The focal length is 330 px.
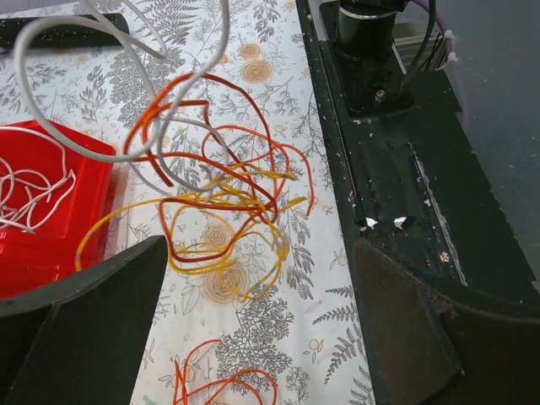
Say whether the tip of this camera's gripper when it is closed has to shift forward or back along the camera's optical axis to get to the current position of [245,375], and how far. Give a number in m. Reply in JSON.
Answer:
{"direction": "forward", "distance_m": 0.104}

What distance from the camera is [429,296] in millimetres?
83

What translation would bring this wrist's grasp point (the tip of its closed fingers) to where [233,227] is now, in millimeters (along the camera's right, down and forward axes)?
(-27, 3, 163)

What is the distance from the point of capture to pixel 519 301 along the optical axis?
254 millimetres

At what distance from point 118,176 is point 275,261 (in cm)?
19.6

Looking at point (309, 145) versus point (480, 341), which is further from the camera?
point (309, 145)

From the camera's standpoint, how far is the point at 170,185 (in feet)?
1.103

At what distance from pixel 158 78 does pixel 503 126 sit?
397 mm

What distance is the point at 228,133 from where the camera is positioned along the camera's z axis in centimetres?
36.6

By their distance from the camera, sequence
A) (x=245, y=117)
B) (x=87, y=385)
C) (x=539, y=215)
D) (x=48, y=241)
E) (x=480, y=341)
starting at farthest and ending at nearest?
1. (x=245, y=117)
2. (x=539, y=215)
3. (x=48, y=241)
4. (x=87, y=385)
5. (x=480, y=341)

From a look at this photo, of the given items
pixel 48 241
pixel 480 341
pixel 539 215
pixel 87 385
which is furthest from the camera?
pixel 539 215

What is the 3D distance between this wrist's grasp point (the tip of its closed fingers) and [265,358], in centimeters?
14.8

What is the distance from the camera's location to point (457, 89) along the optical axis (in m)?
0.358

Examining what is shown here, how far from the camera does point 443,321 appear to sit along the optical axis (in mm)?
76

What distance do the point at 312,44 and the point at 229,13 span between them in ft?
0.457

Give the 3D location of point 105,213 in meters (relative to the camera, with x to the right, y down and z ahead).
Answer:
(-0.160, 0.008, 0.334)

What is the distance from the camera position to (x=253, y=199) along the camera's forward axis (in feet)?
1.053

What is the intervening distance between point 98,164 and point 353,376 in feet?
0.961

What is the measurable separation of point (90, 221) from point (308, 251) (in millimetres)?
197

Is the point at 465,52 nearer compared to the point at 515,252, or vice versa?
the point at 515,252

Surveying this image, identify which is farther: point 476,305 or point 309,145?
point 309,145

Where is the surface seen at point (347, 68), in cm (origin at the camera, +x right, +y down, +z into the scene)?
(9.7, -15.9, 38.2)

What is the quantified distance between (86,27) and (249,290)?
1.386 ft

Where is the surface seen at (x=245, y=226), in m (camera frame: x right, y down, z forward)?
(-0.016, 0.020, 0.311)

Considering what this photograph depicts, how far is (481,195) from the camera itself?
297 mm

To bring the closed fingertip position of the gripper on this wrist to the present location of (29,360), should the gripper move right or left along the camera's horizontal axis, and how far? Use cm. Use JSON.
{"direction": "left", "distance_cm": 4.3}

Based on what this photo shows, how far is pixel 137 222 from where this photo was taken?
0.328 m
